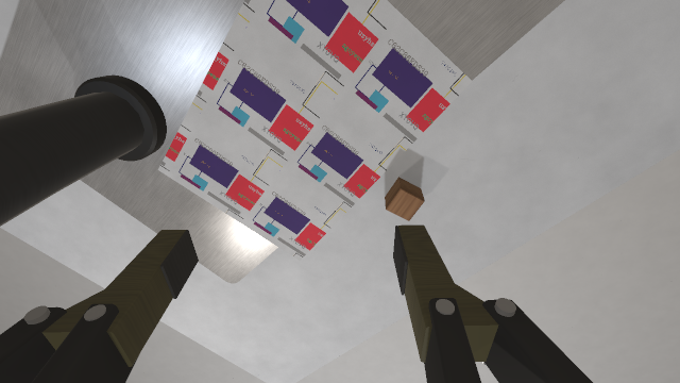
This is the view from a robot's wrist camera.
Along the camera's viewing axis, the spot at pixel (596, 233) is 109 centimetres out.
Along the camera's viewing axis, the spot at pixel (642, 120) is 30 centimetres out.
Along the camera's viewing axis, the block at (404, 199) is 33 centimetres out.
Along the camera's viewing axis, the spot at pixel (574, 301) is 125 centimetres out.
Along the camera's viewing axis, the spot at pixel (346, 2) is 27 centimetres out.
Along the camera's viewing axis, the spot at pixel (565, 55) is 28 centimetres out.
